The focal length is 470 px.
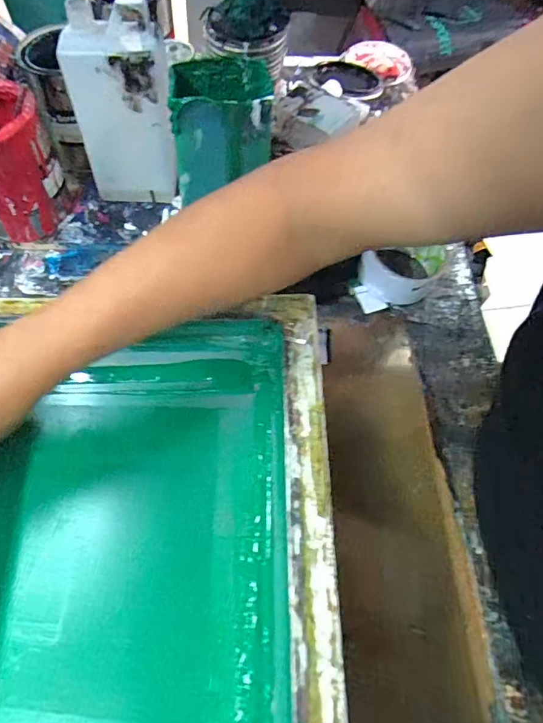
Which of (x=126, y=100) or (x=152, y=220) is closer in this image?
(x=126, y=100)

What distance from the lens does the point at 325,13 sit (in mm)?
1686

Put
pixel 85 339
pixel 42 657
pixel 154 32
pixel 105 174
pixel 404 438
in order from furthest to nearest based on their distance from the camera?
pixel 404 438, pixel 105 174, pixel 154 32, pixel 42 657, pixel 85 339

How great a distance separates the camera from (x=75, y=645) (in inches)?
13.56

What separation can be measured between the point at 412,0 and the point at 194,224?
174.9 centimetres

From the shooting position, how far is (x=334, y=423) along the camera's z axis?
69.1 centimetres

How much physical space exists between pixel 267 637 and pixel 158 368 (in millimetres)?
228

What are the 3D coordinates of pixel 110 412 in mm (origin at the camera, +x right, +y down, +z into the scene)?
(-152, 44, 423)

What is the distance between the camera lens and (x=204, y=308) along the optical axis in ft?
1.087

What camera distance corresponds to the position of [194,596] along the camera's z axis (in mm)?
364

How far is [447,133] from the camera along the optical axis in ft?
0.803

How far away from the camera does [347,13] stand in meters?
1.645

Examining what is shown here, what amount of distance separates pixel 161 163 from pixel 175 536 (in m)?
0.380

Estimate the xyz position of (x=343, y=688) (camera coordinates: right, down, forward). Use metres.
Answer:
(0.038, 0.188, 0.315)

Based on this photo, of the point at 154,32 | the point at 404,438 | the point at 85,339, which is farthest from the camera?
the point at 404,438

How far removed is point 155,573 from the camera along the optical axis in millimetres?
369

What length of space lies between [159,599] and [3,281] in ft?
1.256

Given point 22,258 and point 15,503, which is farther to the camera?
point 22,258

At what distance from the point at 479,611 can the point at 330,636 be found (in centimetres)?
16.0

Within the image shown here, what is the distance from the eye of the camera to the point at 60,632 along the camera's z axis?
34.7 centimetres

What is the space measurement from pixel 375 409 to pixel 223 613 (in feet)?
1.299

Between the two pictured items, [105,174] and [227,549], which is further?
[105,174]

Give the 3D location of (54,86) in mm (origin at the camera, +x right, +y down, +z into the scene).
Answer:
(-245, -311, 456)
